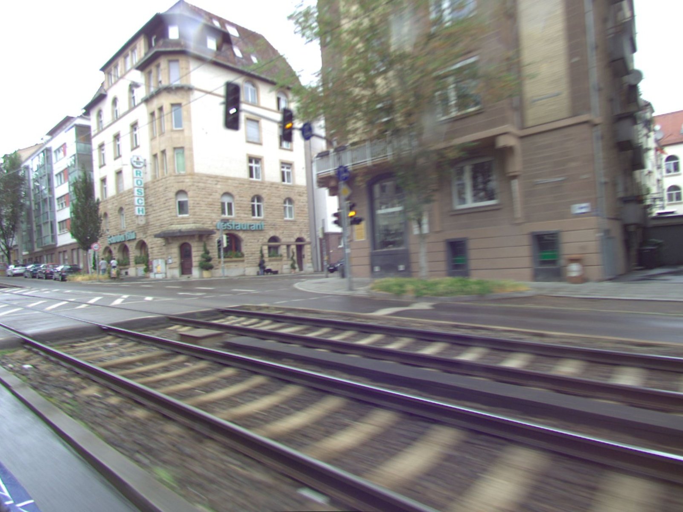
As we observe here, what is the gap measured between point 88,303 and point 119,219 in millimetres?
31773

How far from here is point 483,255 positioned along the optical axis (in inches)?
642

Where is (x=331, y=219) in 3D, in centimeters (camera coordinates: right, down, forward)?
(-109, -369, 4415)

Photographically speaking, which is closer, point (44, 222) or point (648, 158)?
point (648, 158)

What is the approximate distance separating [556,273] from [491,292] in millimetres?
4087

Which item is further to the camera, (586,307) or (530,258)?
(530,258)

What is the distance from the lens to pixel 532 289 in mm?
12086

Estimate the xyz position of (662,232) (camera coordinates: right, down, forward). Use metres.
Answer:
(18.41, -1.31, 25.08)

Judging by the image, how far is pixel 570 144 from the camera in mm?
14257

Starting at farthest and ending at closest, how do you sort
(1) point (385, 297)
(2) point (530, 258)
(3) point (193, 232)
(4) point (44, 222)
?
(4) point (44, 222)
(3) point (193, 232)
(2) point (530, 258)
(1) point (385, 297)

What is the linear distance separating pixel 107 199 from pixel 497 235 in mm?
37401

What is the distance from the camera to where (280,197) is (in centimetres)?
3888

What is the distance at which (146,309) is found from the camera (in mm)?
9900

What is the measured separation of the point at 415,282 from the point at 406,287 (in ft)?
0.97

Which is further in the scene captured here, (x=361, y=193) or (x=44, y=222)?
(x=44, y=222)

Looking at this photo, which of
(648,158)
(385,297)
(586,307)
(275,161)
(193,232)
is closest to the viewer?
(586,307)

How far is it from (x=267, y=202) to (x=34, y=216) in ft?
135

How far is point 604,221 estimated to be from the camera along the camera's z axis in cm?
1426

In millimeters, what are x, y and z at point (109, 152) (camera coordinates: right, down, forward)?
(-21878, -9541, 39473)

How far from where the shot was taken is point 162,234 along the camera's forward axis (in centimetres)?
3323

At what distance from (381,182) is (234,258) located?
19305 millimetres

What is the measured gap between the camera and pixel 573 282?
12619mm

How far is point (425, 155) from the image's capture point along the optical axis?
14.1 metres
